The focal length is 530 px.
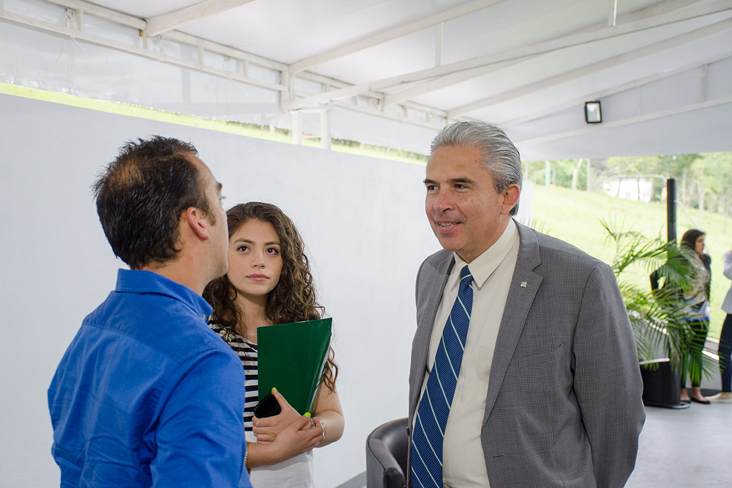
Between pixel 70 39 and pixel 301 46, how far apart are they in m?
1.48

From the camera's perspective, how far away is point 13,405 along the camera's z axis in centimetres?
213

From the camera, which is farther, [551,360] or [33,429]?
[33,429]

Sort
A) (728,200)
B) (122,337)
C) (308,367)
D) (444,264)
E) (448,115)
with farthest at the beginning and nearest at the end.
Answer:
(728,200) → (448,115) → (444,264) → (308,367) → (122,337)

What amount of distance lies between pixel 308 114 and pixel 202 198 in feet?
11.6

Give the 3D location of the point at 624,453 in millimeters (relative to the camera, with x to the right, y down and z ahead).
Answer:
(729, 590, 1481)

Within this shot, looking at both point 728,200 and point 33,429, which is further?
point 728,200

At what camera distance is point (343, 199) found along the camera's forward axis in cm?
383

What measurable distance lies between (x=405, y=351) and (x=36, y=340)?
9.46 ft

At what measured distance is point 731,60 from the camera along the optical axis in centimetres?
545

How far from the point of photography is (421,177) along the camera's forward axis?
4.73 meters

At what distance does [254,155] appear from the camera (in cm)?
314

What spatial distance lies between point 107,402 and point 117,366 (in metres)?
0.06

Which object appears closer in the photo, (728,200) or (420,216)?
(420,216)

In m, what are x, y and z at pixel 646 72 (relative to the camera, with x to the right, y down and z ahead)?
(3.06, -1.87, 5.73)

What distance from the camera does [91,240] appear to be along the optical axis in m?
2.39

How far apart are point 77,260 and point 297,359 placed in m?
1.55

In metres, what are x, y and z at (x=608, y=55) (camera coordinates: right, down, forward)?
(2.37, -1.84, 5.14)

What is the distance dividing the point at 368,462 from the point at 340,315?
5.69ft

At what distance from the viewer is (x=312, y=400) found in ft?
4.74

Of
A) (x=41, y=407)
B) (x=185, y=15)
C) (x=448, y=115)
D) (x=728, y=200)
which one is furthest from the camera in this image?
(x=728, y=200)

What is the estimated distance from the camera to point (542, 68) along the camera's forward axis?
203 inches

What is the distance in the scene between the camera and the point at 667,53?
5.28 m
